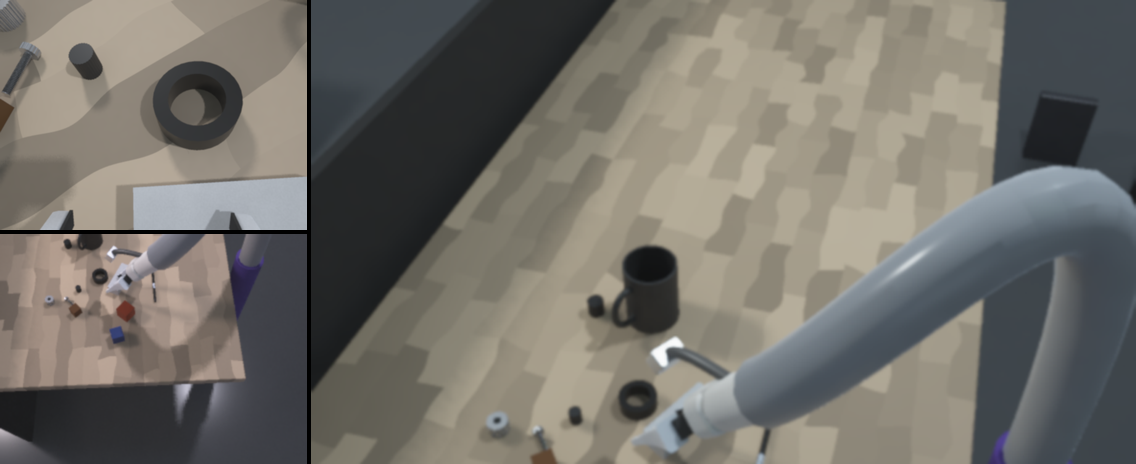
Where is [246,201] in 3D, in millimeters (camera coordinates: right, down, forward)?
(40, 37, 109)

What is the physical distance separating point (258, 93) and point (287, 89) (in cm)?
1.7

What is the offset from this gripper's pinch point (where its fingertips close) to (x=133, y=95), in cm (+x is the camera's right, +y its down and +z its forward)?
(-1.3, -5.5, 6.7)

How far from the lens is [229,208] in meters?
0.109

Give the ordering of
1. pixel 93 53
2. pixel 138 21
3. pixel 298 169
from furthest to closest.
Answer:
pixel 138 21
pixel 93 53
pixel 298 169

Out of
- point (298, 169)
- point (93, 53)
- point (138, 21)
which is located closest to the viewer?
point (298, 169)

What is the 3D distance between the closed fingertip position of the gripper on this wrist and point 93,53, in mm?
108

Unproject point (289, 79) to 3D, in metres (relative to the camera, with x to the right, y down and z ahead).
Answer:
(0.085, -0.022, 0.158)

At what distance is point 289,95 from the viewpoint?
0.154 meters

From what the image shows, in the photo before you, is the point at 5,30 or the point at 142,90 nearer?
the point at 142,90

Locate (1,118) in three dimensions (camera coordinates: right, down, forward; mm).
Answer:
(-102, 2, 168)

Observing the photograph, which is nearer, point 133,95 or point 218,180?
point 218,180

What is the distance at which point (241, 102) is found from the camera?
136 mm

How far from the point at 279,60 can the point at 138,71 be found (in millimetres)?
93

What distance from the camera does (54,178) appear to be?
6.04 inches

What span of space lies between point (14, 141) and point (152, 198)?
0.352 feet

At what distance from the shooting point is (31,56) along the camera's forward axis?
185mm

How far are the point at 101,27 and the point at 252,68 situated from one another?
115mm

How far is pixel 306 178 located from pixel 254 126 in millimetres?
46

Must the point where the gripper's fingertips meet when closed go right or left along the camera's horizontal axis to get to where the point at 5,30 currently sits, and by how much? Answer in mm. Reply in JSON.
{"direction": "left", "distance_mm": 119}

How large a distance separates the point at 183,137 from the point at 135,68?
0.223 ft

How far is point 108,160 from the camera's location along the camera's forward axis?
0.502 ft

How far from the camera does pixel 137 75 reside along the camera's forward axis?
173 millimetres

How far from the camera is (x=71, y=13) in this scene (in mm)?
204

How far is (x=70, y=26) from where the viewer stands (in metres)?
0.199
